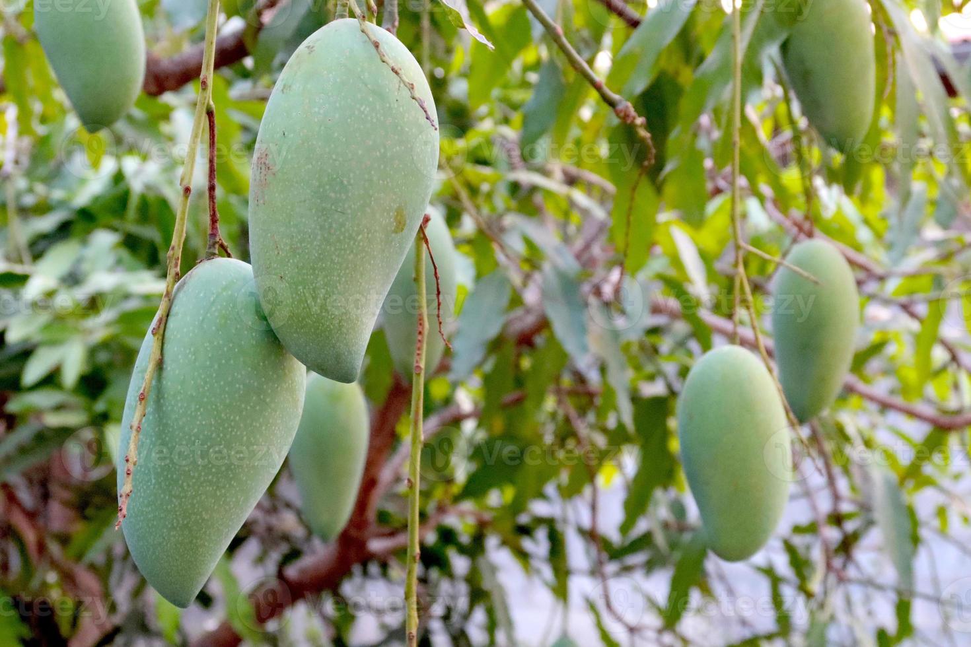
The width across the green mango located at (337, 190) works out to 6 centimeters.
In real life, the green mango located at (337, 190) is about 12 centimeters long.
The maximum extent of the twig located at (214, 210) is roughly 6 centimeters.
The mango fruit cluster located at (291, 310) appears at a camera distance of 50 centimeters.
